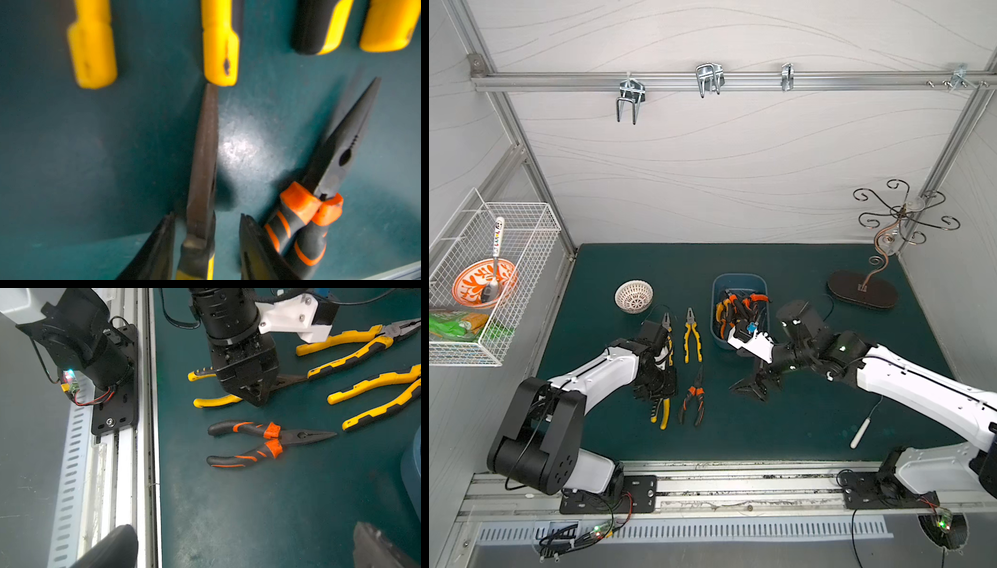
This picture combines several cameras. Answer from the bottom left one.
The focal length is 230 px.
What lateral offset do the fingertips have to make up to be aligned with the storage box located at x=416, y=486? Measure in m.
Right: 0.169 meters.
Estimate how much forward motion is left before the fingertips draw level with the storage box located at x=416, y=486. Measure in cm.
Roughly 10.7 centimeters.
